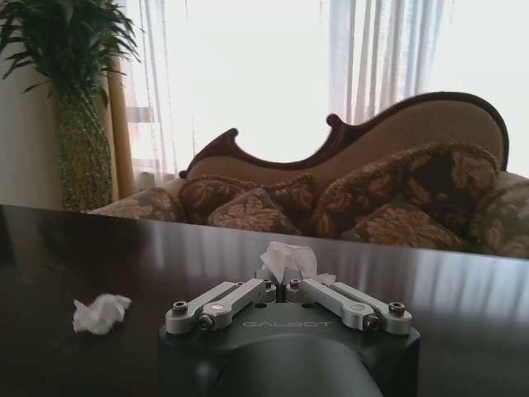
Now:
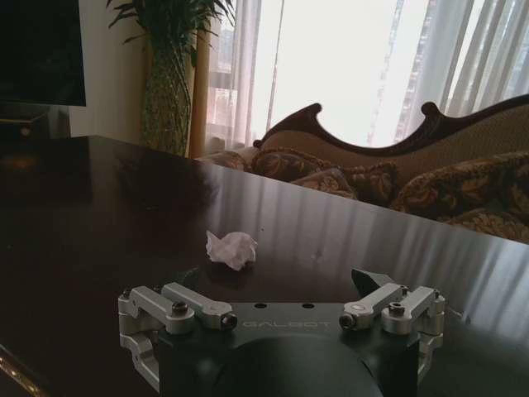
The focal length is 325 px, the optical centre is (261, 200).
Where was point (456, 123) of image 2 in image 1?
[357, 130]
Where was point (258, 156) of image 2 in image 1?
[184, 188]
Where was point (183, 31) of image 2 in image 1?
[87, 73]
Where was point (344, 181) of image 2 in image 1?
[267, 199]
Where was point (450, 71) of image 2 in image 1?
[349, 82]
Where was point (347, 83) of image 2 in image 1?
[261, 103]
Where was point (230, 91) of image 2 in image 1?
[151, 124]
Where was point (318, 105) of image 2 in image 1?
[234, 130]
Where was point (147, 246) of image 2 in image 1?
[14, 328]
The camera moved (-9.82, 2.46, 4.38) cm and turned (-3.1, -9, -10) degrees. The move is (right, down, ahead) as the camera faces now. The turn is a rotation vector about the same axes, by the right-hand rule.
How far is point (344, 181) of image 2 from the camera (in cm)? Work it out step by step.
In image 1: (267, 199)
Lens distortion: small
With the camera's turn undone = (267, 199) rotated by (3.1, 9, 10) degrees = (320, 187)
Parallax in x = 320 - 344 = -24 px
Pixels from centre = 320 - 261 = 59 px
Depth = (focal length * move right - pixels from centre * move ahead) / parallax = (325 * (-9.82) - 59 * 4.38) / (-24) = (-3191.5 - 258.42) / (-24) = -3449.92 / (-24) = 143.7 cm
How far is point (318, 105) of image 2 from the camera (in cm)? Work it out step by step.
In image 1: (234, 130)
Lens distortion: small
With the camera's turn undone = (234, 130) rotated by (3.1, 9, 10) degrees = (299, 112)
Parallax in x = 299 - 318 = -19 px
Pixels from centre = 299 - 261 = 38 px
Depth = (focal length * move right - pixels from centre * move ahead) / parallax = (325 * (-9.82) - 38 * 4.38) / (-19) = (-3191.5 - 166.44) / (-19) = -3357.94 / (-19) = 176.7 cm
